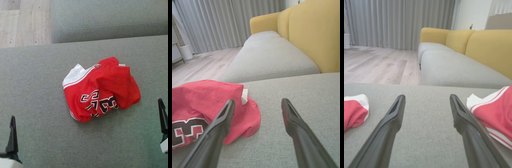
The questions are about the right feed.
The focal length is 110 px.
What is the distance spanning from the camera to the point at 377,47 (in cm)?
343.4

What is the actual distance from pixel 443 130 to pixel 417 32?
364.6 centimetres

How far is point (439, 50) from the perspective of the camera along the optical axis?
1.560 meters

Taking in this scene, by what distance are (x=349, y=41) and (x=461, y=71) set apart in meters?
3.138

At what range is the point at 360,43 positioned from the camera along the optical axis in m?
3.405

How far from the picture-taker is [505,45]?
915mm

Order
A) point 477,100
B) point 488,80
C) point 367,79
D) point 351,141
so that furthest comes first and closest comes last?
1. point 367,79
2. point 488,80
3. point 477,100
4. point 351,141

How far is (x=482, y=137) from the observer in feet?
0.204

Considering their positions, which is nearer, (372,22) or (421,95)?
(421,95)

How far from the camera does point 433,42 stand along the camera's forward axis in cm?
277.9

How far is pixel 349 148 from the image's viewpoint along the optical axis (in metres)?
0.184

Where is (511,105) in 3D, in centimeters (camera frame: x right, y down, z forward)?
(16.9, 4.3, 22.7)

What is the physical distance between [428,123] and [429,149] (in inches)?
2.38

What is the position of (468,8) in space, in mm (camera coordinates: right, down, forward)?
(840, -1552, 2369)

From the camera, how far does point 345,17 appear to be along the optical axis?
9.960 ft

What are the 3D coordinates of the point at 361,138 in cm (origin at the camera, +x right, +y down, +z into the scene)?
(-12.4, 10.2, 20.5)

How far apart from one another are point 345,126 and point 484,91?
1.521 ft

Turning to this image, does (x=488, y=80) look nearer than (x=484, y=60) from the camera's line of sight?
Yes

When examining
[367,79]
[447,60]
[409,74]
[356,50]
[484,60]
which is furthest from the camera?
[356,50]

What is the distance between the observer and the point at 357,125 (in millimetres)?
225

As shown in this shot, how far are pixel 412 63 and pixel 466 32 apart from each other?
1037mm

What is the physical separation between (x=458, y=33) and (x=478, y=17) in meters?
0.425

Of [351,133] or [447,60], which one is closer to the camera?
[351,133]
